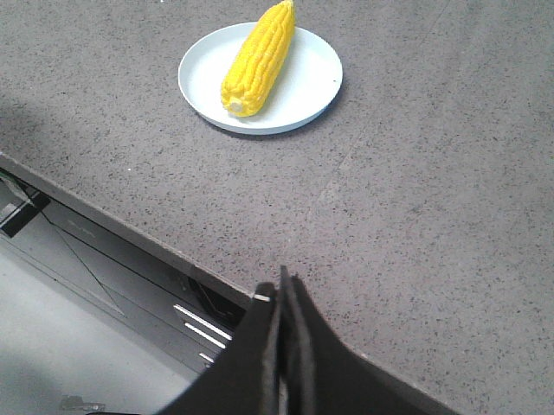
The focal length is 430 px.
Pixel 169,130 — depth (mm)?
Approximately 455 mm.
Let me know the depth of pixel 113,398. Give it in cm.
Approximately 107.9 cm.
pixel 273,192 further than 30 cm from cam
yes
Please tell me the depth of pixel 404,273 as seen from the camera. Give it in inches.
Approximately 14.1 in.
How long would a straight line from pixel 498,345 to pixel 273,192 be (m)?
Approximately 0.222 m.
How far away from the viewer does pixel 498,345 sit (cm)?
About 32.3 cm.
